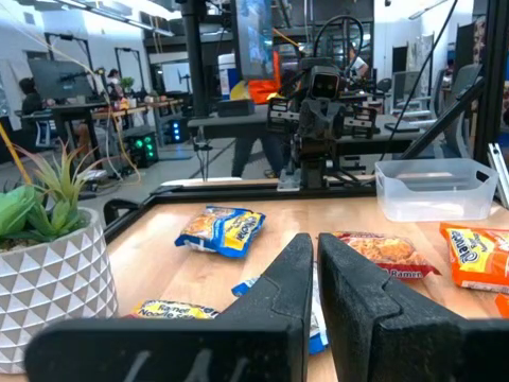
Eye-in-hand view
tcp to the blue packet located at 318,344 along the approach axis, how far
In centimeters, please. Just the number.
Answer:
15.7
Whether the blue-and-yellow packet located at 222,231 is to the gripper's right. Answer yes or no.
Answer:
No.
Is the blue packet located at 318,344 left or right of the gripper, and by how much? In centimeters, please.
Answer:
2.1 right
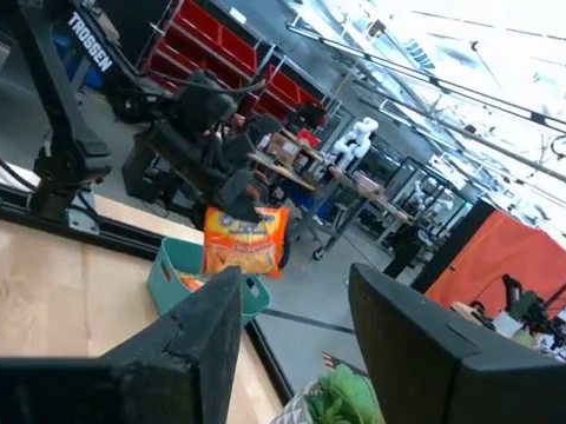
tcp to the packet located at 257,239 along the approach axis, how far
In centimeters, please. Just the number.
Answer:
38.8
Whether the packet located at 257,239 is to the gripper's right. Answer yes or no.
Answer:
No.
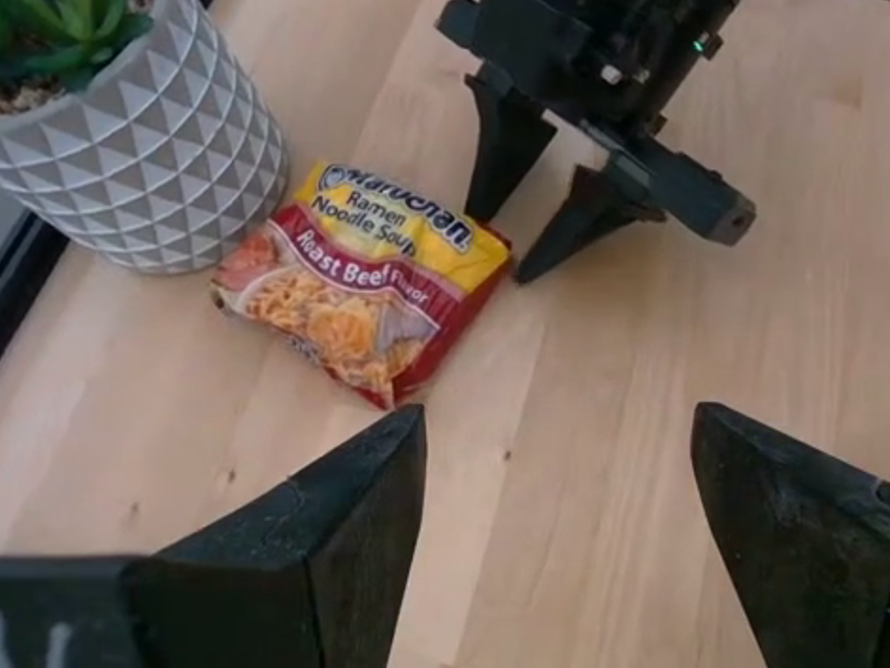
tcp to the potted plant along the approach axis, how far
In centimeters, please. Just the number.
Answer:
16.2
Whether the potted plant is to the gripper's right. Answer yes or no.
Answer:
No.
